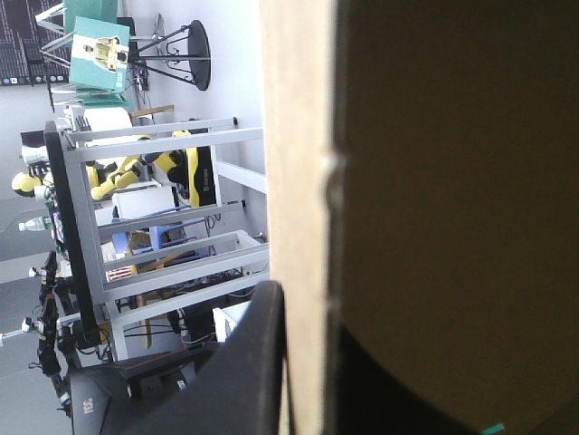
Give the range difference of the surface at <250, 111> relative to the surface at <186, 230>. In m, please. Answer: -1.14 metres
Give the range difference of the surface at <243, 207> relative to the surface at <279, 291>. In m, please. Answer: 2.68 metres
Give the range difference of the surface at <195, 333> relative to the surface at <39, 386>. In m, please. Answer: -0.58 metres
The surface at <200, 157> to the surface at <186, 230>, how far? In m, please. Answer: 0.90 metres
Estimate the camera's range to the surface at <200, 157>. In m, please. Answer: 2.88 metres
